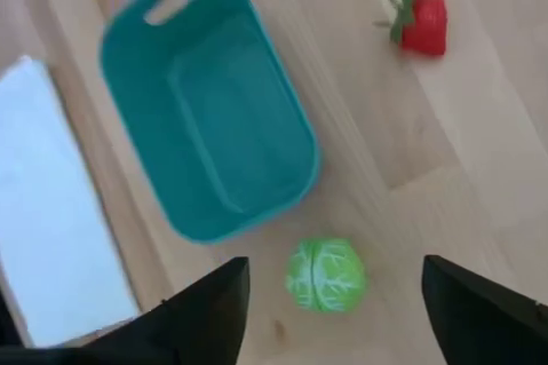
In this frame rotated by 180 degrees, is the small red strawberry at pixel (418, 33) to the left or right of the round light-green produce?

Left

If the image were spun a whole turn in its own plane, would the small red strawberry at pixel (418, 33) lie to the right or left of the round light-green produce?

Right

